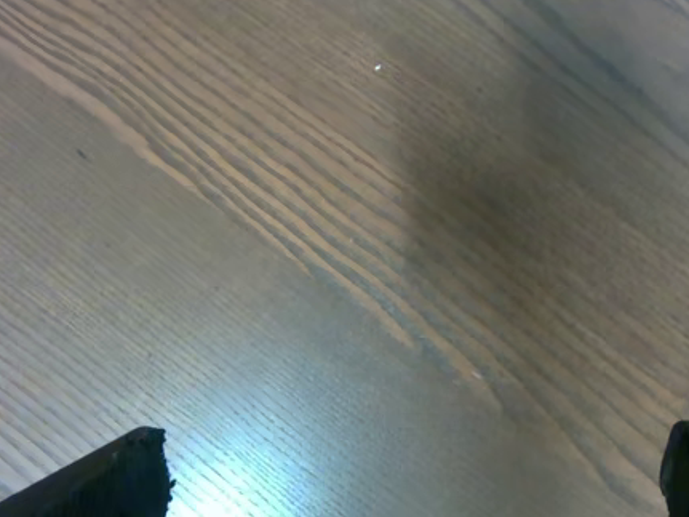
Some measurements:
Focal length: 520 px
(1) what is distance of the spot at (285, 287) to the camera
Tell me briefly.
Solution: Somewhere near 31.0 cm.
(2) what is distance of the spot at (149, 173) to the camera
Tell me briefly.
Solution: Somewhere near 32.3 cm.
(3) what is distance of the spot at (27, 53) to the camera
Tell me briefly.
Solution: Somewhere near 33.7 cm.
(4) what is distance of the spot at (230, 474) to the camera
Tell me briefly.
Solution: Somewhere near 29.6 cm.
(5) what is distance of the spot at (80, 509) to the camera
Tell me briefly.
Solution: Somewhere near 7.7 cm.
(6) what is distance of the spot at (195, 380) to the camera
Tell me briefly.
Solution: Somewhere near 30.5 cm.
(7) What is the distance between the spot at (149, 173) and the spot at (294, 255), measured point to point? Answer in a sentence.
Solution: They're about 9.9 cm apart.
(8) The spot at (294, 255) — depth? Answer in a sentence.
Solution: It's about 31.3 cm away.
